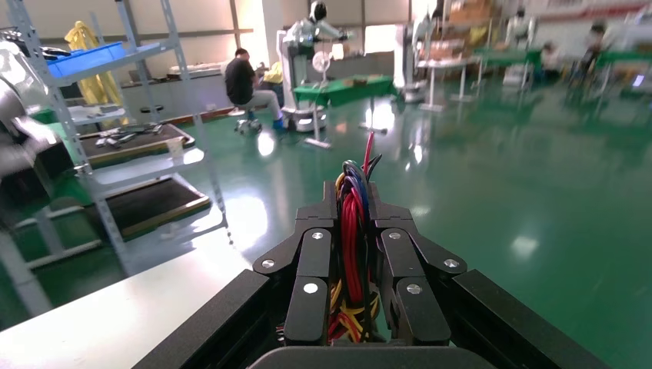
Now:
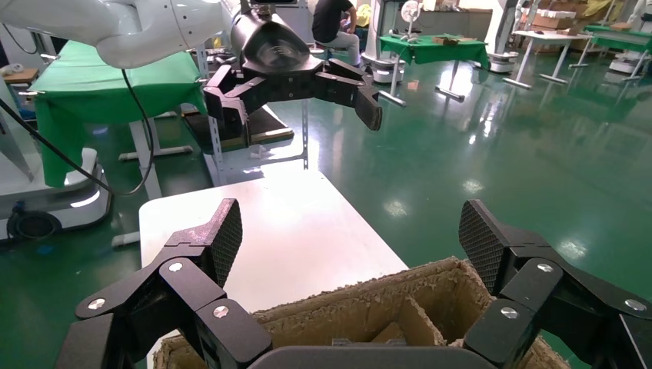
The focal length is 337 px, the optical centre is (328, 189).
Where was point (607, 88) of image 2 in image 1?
[507, 98]
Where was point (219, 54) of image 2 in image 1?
[113, 134]
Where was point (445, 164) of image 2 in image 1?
[381, 198]
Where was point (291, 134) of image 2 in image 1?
[207, 203]
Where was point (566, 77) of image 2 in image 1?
[471, 95]
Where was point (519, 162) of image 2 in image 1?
[450, 180]
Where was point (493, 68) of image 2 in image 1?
[407, 99]
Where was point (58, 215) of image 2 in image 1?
out of view
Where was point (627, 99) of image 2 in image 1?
[526, 104]
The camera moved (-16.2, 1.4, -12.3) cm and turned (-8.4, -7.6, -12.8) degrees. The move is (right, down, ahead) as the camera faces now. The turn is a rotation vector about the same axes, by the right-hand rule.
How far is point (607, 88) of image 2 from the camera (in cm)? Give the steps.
Match in image 1: (507, 98)
Lens distortion: small
With the camera's turn undone = (507, 98) rotated by (8.4, 7.6, 12.8) degrees = (604, 86)
Parallax in x = 604 - 607 = -3 px, too small to triangulate
Estimated depth ~ 482.8 cm
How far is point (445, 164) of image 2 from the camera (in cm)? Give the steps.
Match in image 1: (381, 198)
Lens distortion: small
With the camera's turn undone = (381, 198) rotated by (8.4, 7.6, 12.8) degrees = (430, 165)
Parallax in x = 430 - 445 = -15 px
Pixels from centre = 430 - 328 = 102 px
Depth = (focal length * move right - pixels from centre * move ahead) / parallax = (337 * (-16.2) - 102 * (-12.3)) / (-15) = (-5459.4 - (-1254.6)) / (-15) = -4204.8 / (-15) = 280.3 cm
